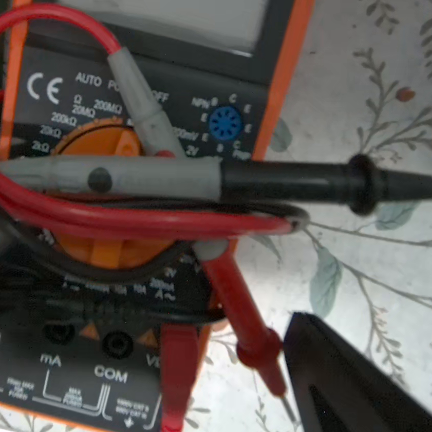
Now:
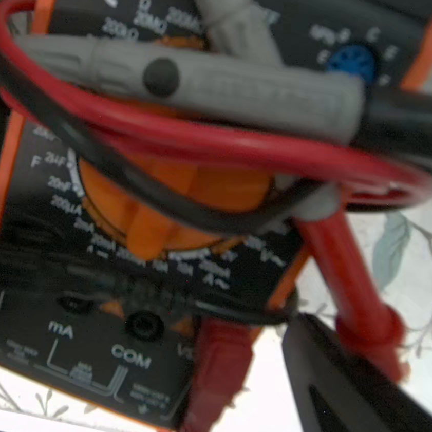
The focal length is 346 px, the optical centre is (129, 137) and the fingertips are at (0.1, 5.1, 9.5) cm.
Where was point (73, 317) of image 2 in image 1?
[59, 347]
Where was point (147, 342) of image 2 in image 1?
[121, 358]
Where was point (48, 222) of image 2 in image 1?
[29, 268]
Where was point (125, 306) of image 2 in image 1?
[97, 328]
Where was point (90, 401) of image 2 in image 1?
[81, 423]
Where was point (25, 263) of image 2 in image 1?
[14, 302]
